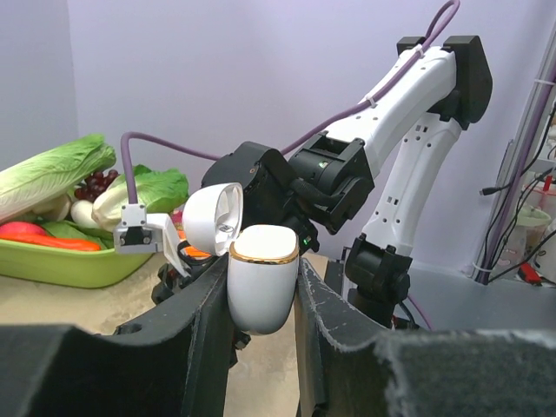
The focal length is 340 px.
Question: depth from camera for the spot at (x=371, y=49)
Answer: about 67.8 centimetres

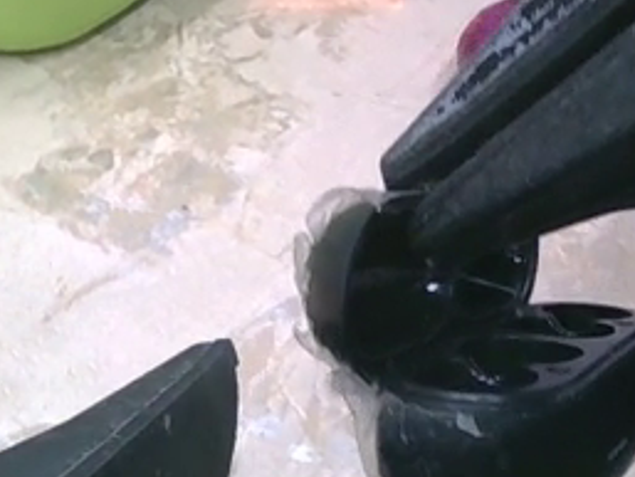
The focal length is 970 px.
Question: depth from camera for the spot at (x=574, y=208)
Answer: about 12.2 centimetres

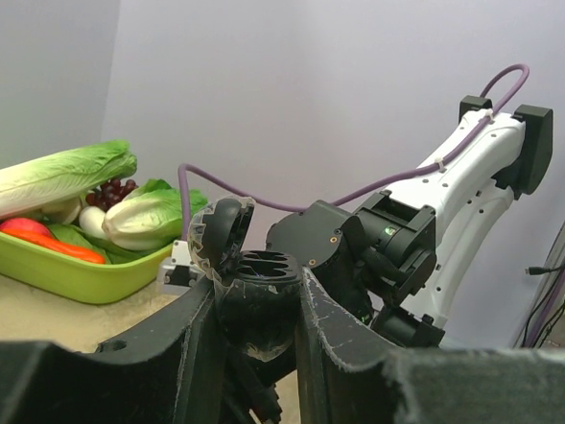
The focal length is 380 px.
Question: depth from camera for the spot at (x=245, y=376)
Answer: about 27.5 centimetres

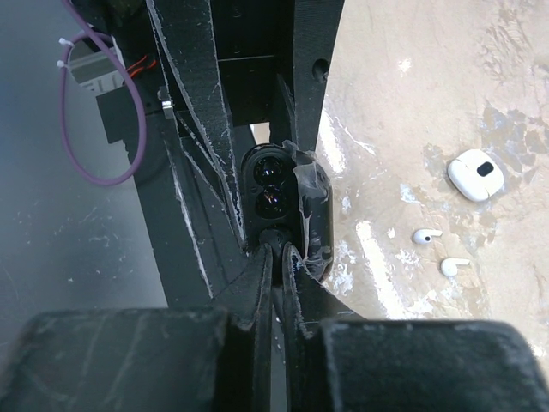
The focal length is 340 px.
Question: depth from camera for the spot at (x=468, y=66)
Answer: about 39.4 centimetres

